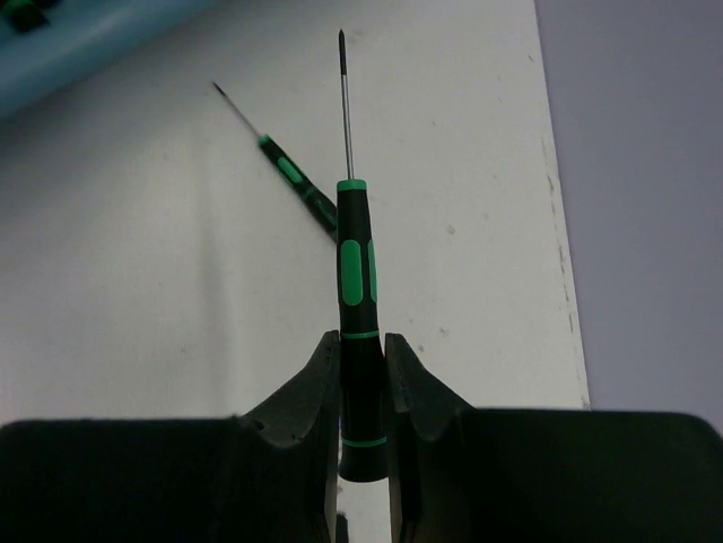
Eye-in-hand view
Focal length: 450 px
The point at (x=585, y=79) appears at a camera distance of 45.0 centimetres.
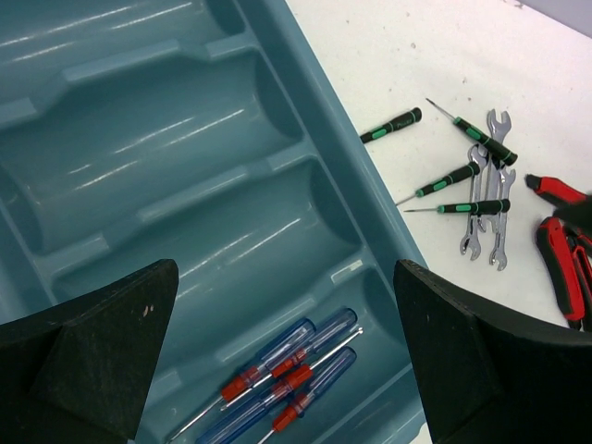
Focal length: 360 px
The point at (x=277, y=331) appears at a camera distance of 29.4 centimetres.
